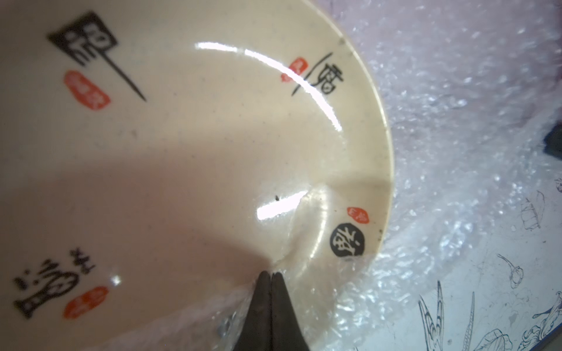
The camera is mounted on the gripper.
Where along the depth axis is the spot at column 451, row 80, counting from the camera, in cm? 12 centimeters.
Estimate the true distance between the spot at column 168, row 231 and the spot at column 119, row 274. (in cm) 2 centimeters.
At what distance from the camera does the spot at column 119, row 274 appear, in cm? 7 centimeters.
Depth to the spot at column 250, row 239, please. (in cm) 9 centimeters.
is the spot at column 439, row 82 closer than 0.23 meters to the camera Yes.
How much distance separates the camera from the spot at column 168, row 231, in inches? 3 inches.
